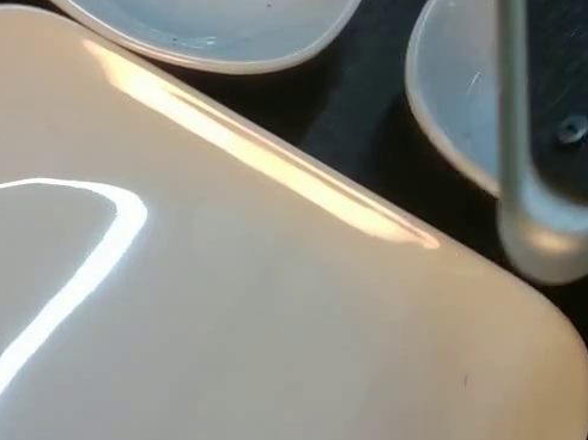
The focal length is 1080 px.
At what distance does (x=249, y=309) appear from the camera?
0.33m

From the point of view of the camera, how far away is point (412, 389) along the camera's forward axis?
330 mm

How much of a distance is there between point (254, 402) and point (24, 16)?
146 millimetres

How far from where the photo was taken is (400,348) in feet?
1.10

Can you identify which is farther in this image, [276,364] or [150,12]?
[150,12]

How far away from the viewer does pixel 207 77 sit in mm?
368

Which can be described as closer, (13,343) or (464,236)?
(13,343)

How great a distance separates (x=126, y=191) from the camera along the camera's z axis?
0.34 metres

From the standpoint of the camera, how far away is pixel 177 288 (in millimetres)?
328

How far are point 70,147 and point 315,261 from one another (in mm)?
85

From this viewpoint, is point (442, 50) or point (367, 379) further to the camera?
point (442, 50)

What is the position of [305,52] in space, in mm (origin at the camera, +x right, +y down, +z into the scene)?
(4, -55, 359)

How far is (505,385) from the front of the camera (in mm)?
335

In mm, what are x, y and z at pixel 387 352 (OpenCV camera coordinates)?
(29, 41, 334)

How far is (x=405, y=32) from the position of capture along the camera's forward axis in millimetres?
399

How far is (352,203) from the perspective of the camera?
1.162 ft

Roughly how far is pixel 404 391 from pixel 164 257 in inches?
3.32

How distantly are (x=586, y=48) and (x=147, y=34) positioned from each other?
0.18 m

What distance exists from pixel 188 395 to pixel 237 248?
52 mm

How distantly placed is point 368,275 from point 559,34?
0.15 meters

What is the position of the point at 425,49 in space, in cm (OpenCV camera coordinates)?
(4.6, -6.0, 38.6)
